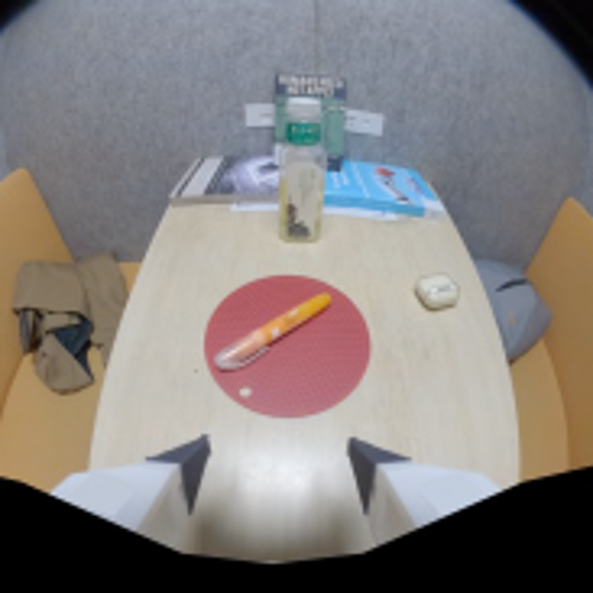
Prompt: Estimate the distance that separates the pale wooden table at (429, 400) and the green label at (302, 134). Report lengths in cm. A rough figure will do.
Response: Around 32 centimeters.

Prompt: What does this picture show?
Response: A gripper faces a pale wooden table holding a round red mat with an orange pen-like object on it, along with a clear bottle, some books or booklets and a small whitish item.

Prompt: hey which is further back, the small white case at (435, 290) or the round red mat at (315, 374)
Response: That's the small white case.

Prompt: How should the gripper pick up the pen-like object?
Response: Grip it gently across its middle.

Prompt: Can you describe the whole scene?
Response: A pale wooden table stands between two yellow-orange seats in a booth with grey fabric-like walls. An orange pen-like object lies on a round red mat, with a clear bottle and printed books or booklets toward the back and a small off-white object to the right. Tan cloth rests on the left seat, a grey item sits on the right one, and two gripper fingers show at the bottom.

